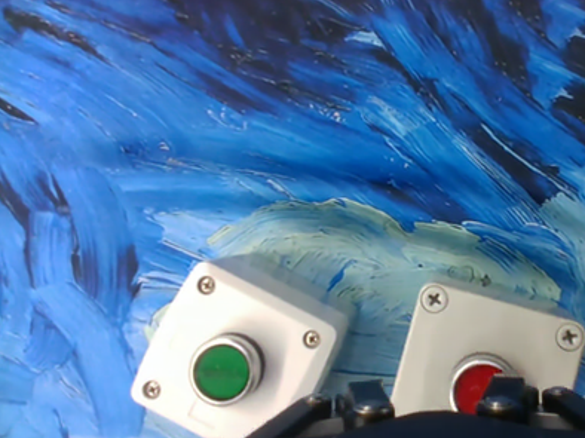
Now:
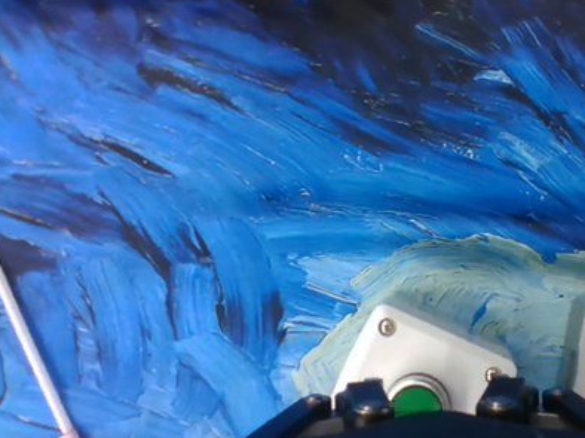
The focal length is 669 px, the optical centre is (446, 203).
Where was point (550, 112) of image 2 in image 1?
[420, 78]
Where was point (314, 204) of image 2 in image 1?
[172, 158]
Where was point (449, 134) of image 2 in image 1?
[316, 95]
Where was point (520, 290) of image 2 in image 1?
[379, 257]
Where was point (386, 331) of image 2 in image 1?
[206, 289]
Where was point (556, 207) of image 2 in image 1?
[418, 175]
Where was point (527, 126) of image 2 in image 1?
[396, 92]
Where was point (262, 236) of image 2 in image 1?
[117, 189]
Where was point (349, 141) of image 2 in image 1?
[214, 97]
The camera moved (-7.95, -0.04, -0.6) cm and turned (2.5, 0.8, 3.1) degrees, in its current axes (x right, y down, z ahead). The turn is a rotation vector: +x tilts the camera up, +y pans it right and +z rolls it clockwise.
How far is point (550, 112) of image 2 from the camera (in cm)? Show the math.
In image 1: (420, 78)
Lens distortion: small
With the camera's turn undone = (420, 78) rotated by (-2.5, -0.8, -3.1) degrees = (405, 110)
Parallax in x = 405 - 550 = -145 px
Pixels from centre = 405 - 446 = -41 px
Depth = (focal length * move right - pixels from centre * move ahead) / parallax = (669 * (-7.95) - (-41) * (-0.6)) / (-145) = (-5318.55 - 24.6) / (-145) = -5343.15 / (-145) = 36.8 cm
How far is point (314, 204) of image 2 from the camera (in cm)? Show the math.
In image 1: (172, 158)
Lens distortion: small
With the camera's turn undone = (172, 158) rotated by (-2.5, -0.8, -3.1) degrees = (160, 202)
Parallax in x = 160 - 314 = -154 px
Pixels from centre = 160 - 446 = -286 px
Depth = (focal length * move right - pixels from centre * move ahead) / parallax = (669 * (-7.95) - (-286) * (-0.6)) / (-154) = (-5318.55 - 171.6) / (-154) = -5490.15 / (-154) = 35.7 cm
